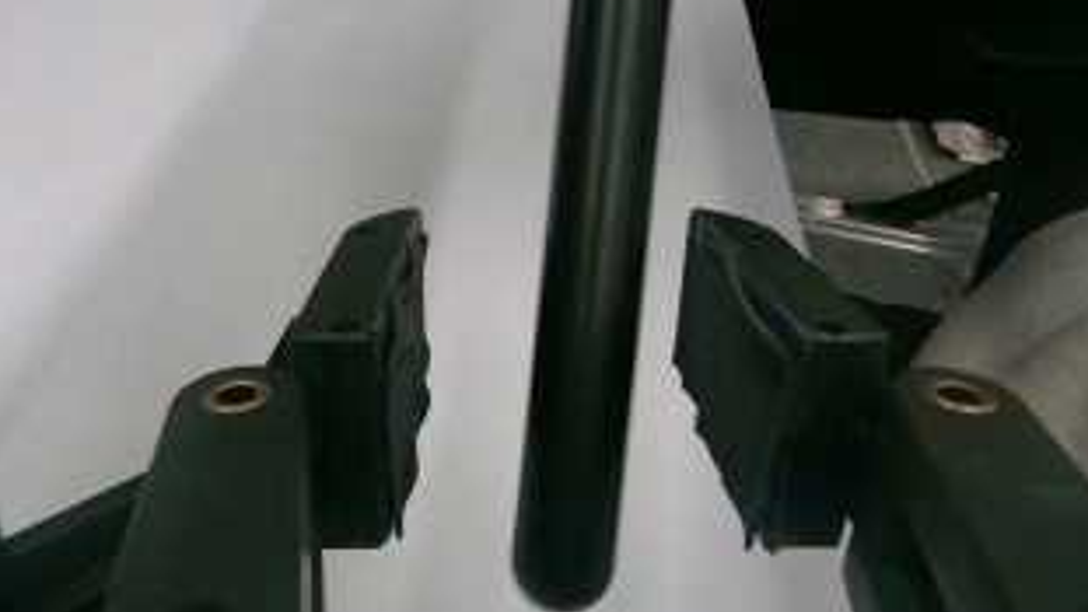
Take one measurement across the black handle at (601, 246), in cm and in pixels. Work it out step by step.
True size ~ 1.1 cm
Opposite edges: (546, 241), (644, 251)
Apparent size = sqrt((644 - 546)**2 + (251 - 241)**2) = 99 px
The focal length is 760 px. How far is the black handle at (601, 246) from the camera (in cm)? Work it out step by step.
Depth = focal length * true size / apparent size = 760 * 1.1 / 99 = 8.4 cm
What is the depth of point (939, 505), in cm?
6.4
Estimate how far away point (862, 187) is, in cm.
157.0
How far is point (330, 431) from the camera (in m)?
0.083
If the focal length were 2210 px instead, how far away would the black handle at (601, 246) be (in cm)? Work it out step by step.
Depth = focal length * true size / apparent size = 2210 * 1.1 / 99 = 24.6 cm
